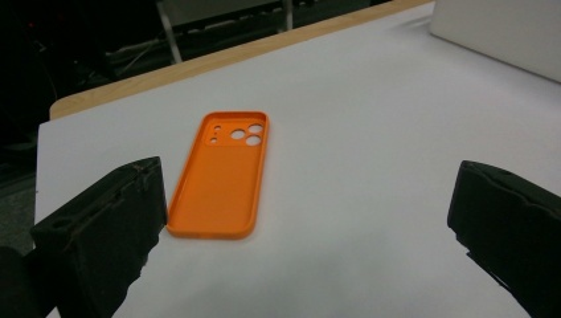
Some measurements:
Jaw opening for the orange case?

about 7.5 centimeters

